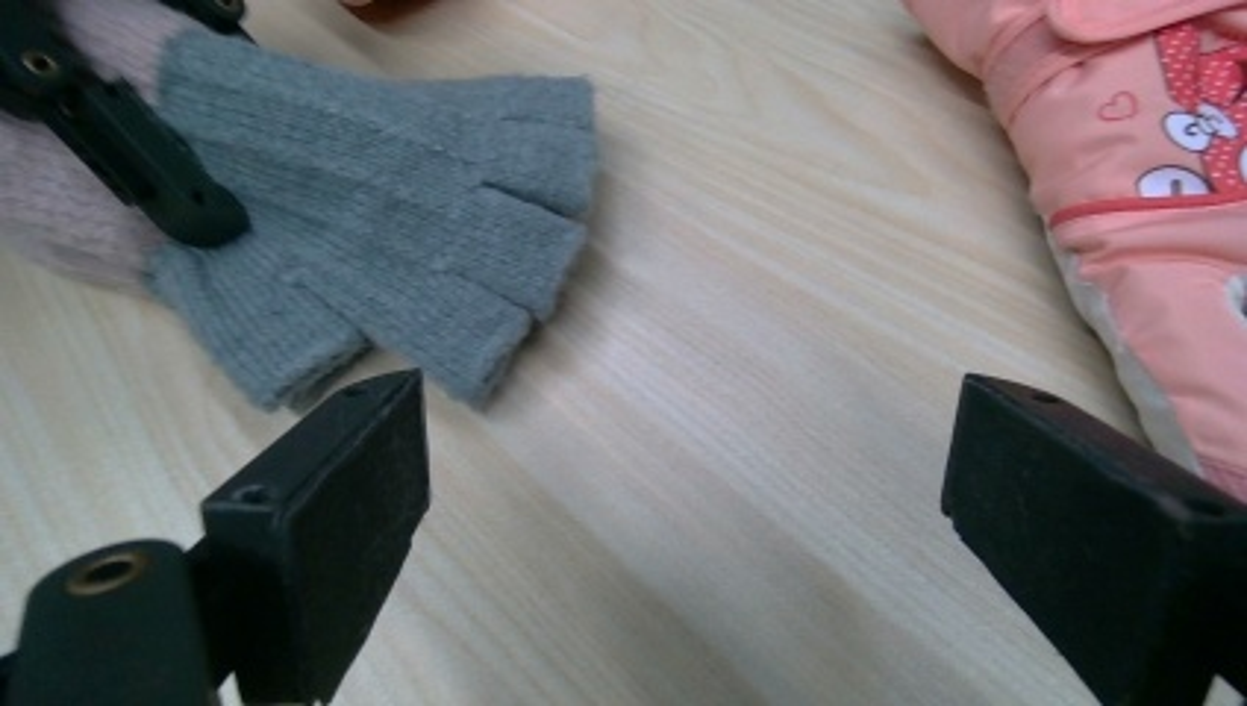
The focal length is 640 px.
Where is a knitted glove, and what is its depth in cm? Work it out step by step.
Pixel: (410, 183)
Endpoints: (267, 405), (328, 73)
Size in the image = √((328 - 267)² + (405 - 73)²) = 338 px
True size ≈ 8.5 cm
Depth = focal length × true size / size in the image = 640 × 8.5 / 338 = 16.1 cm
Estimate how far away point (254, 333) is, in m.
0.154
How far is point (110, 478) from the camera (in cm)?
15.2
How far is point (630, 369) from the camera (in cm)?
15.6
